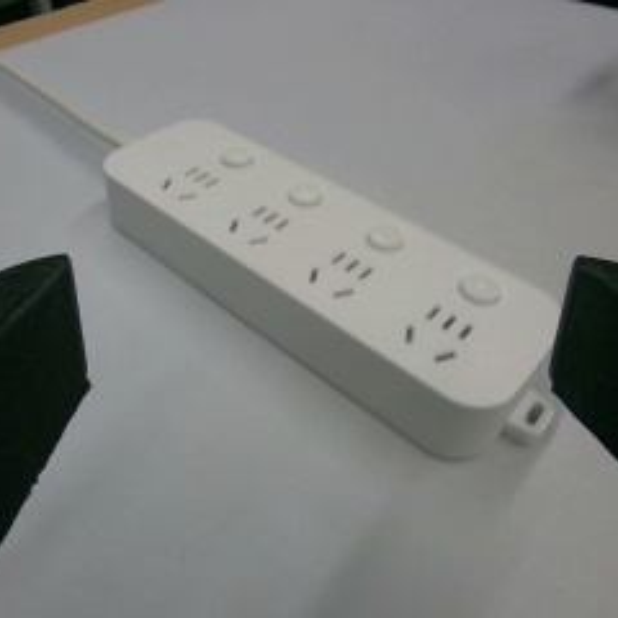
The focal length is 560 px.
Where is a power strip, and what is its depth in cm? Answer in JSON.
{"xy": [405, 318], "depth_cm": 19.5}
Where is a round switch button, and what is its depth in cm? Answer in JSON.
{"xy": [480, 289], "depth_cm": 20.4}
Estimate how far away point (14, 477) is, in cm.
7.7
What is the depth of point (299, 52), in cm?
43.5
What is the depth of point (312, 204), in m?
0.239
